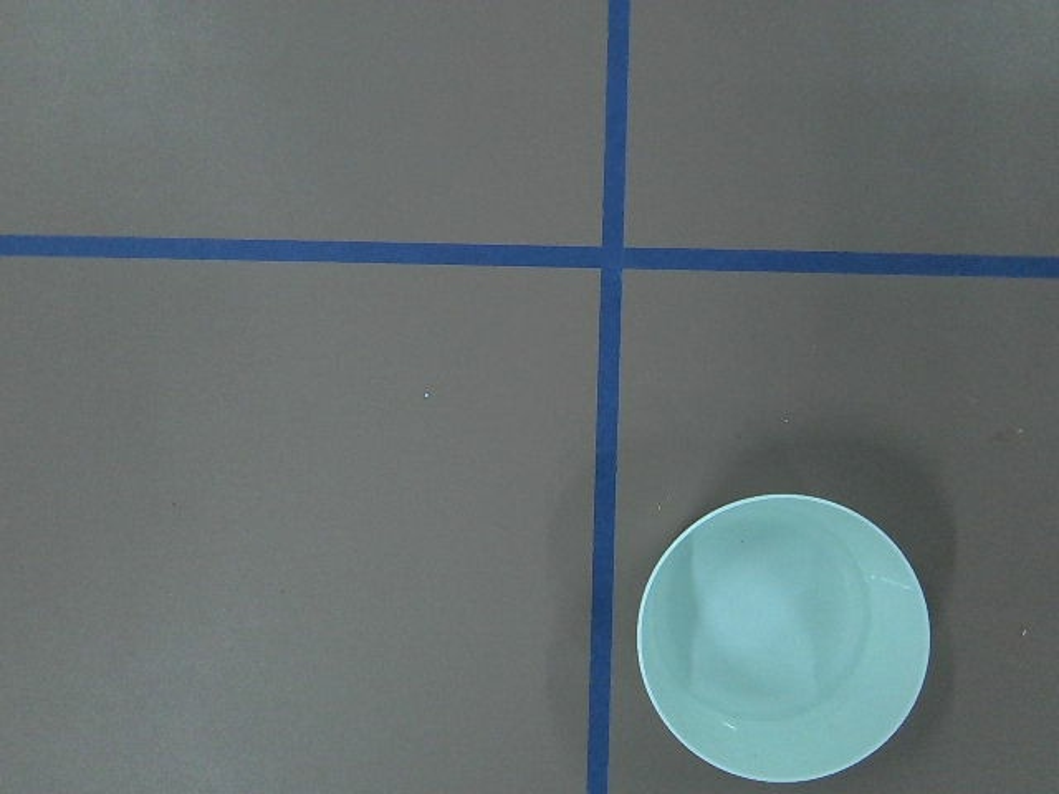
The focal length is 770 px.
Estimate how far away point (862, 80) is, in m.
0.350
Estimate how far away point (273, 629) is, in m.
0.365
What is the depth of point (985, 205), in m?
0.350
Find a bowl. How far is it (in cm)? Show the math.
Position in the image: (785, 624)
Edges: (637, 638), (929, 638)
Apparent span = 929 − 637 = 292 px
Real span ≈ 12.3 cm
Distance = focal length × real span / apparent span = 770 × 12.3 / 292 = 32.4 cm
